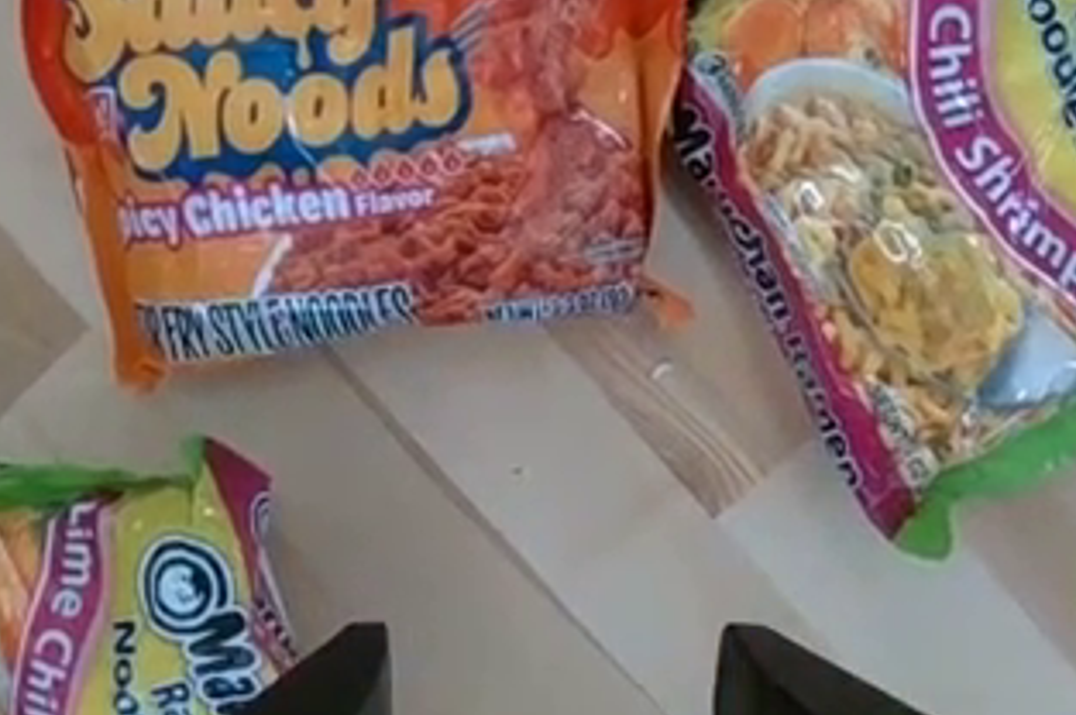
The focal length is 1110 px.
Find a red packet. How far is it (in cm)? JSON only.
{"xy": [355, 80], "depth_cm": 23.3}
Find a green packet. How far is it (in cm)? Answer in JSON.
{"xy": [991, 149], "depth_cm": 24.1}
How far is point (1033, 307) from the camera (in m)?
0.240
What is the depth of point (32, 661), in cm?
26.1
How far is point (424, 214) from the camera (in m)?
0.236
